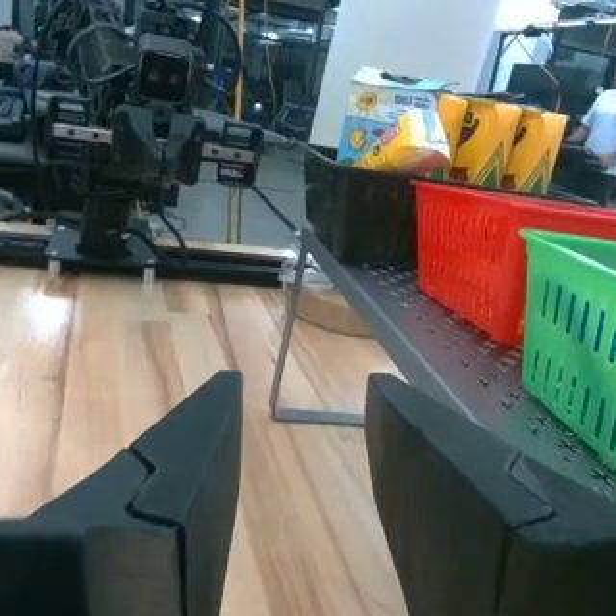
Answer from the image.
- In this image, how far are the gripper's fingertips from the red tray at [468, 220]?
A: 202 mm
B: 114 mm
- A: 202 mm
